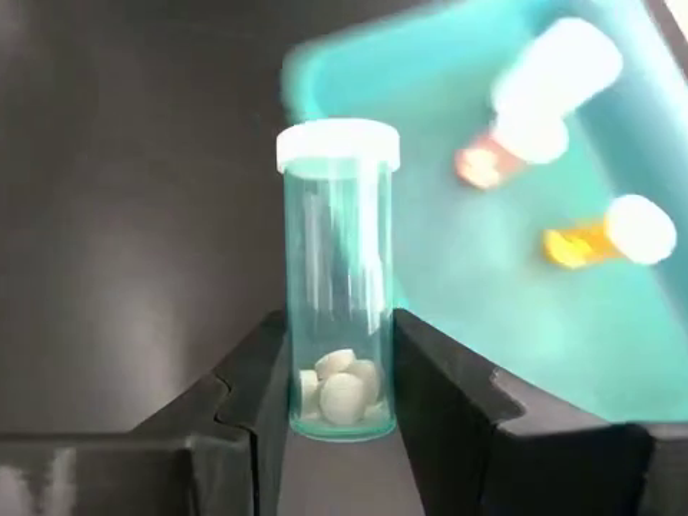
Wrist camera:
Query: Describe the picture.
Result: A black gripper holds a clear, white-capped vial with white tablets at the bottom, over a dark surface beside a teal tray containing other blurry white-capped containers.
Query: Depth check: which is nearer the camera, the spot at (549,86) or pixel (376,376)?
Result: pixel (376,376)
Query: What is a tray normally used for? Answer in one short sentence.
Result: It is used to hold or carry items together.
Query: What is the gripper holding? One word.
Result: Vial
